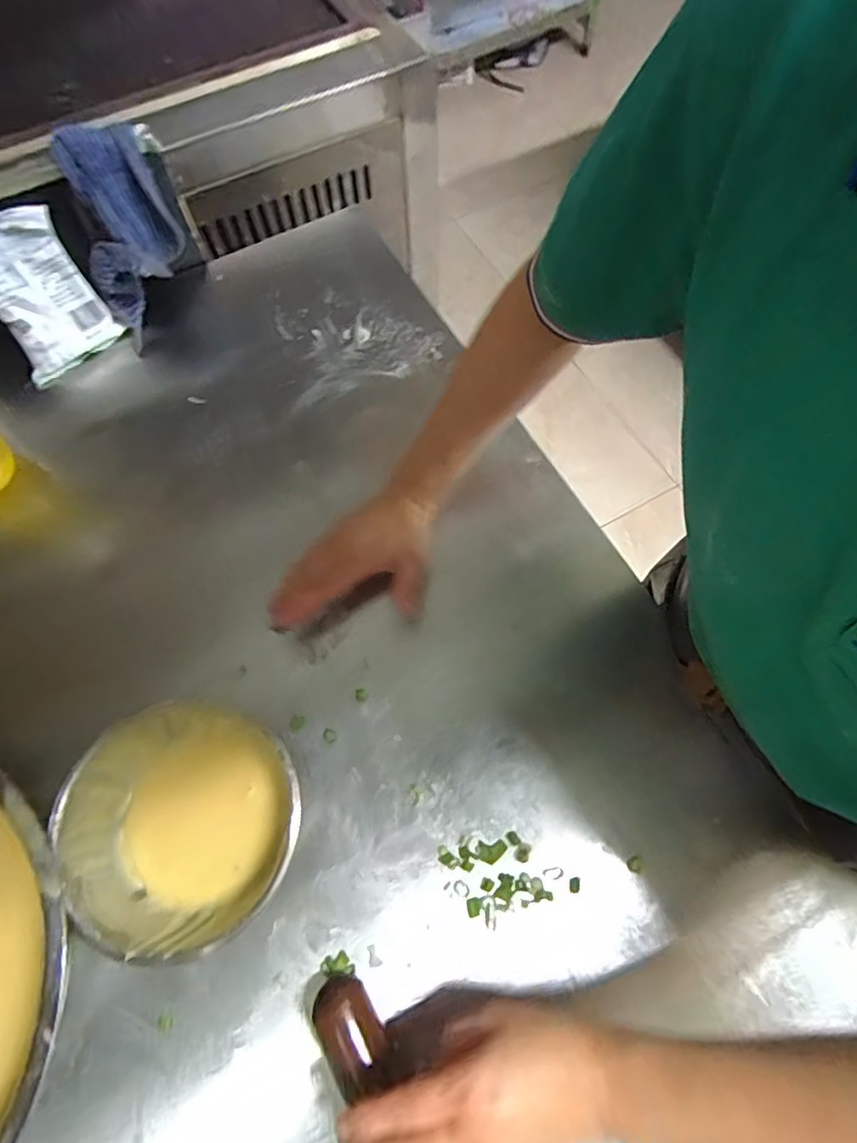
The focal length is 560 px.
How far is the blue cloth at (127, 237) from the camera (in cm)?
58.2
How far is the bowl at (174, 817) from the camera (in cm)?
41.9
